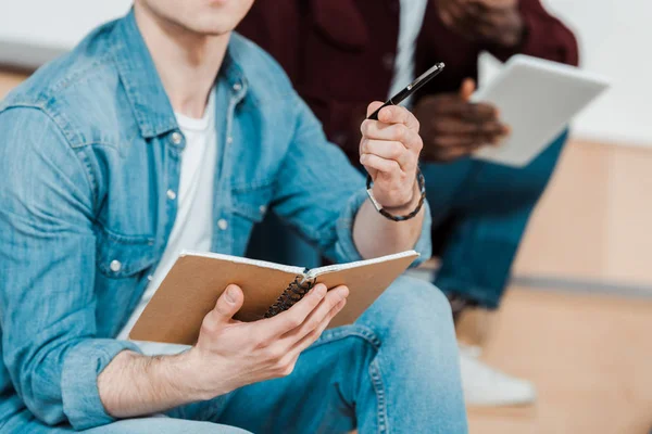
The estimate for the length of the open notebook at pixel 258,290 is 0.9 ft.
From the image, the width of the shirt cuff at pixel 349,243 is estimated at 0.4 ft.
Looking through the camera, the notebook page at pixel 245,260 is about 4.2 ft away.
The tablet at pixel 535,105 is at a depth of 6.7 ft.
